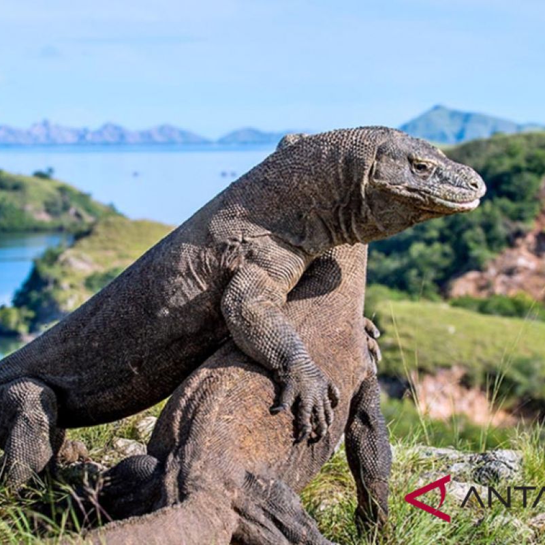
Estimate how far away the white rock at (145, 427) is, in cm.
833.6
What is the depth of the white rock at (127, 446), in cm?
782.0
